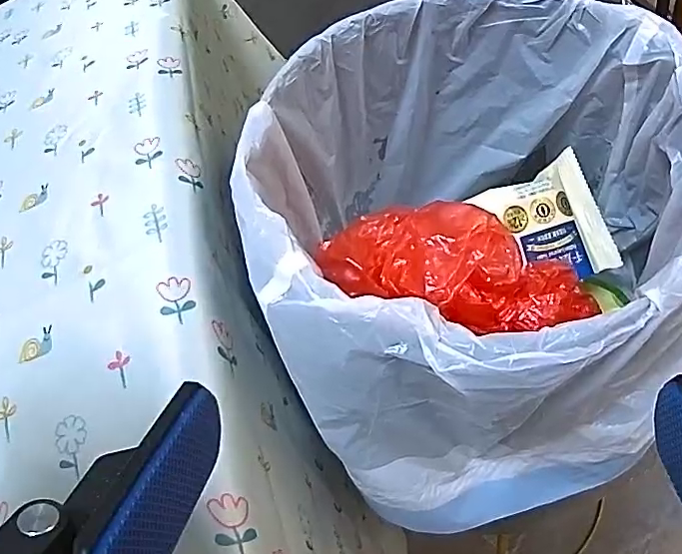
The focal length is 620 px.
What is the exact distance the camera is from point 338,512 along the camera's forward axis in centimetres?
32.6

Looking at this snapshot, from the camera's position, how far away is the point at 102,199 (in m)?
0.302

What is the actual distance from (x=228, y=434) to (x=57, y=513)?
0.485 feet

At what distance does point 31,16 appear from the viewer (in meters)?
0.462

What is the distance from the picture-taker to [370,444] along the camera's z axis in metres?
0.265

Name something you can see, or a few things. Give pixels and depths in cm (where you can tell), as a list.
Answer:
- green scrap (608,291)
- lined bin (496,434): 26.6 cm
- trash (466,260): 28.4 cm

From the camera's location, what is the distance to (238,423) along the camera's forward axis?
0.233 m

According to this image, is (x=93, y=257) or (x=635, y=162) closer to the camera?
(x=93, y=257)

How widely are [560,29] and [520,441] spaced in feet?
0.792

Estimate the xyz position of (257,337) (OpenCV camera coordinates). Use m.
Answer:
(-0.040, 0.029, 0.295)

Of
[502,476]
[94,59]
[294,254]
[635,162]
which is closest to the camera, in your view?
[294,254]

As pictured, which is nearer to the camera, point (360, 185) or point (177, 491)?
point (177, 491)

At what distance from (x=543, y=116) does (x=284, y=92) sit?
17.5 centimetres

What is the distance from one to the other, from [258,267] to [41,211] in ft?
0.483

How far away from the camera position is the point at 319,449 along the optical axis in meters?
0.338

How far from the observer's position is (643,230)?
1.211 ft

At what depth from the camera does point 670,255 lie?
0.967 feet

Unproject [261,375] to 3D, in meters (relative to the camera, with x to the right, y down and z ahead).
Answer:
(-0.037, 0.046, 0.283)
